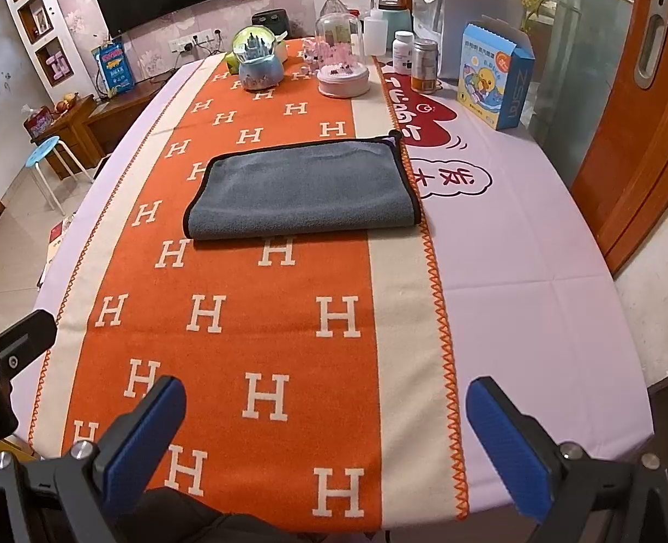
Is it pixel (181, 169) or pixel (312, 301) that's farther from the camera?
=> Pixel (181, 169)
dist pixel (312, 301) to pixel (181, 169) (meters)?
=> About 0.362 m
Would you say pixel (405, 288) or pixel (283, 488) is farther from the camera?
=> Pixel (405, 288)
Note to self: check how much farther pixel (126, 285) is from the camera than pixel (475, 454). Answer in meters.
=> About 0.141 m
